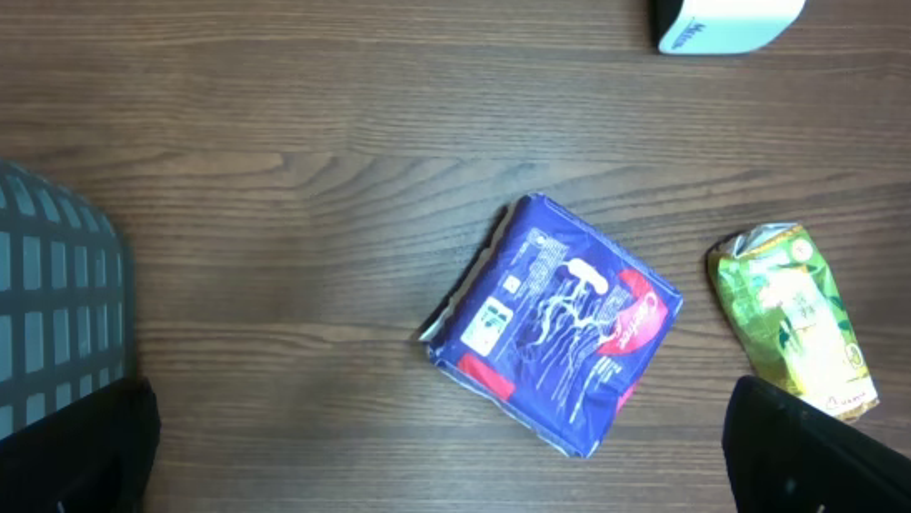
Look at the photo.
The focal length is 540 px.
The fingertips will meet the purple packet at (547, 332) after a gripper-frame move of 7.1 centimetres right, 14.2 centimetres down and 20.0 centimetres forward.
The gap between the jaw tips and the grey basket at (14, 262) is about 22.5 centimetres.
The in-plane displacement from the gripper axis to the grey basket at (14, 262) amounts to 18.0 centimetres left and 4.7 centimetres down.
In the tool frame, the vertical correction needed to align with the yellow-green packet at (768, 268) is 12.7 centimetres down.
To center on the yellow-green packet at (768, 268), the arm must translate right.
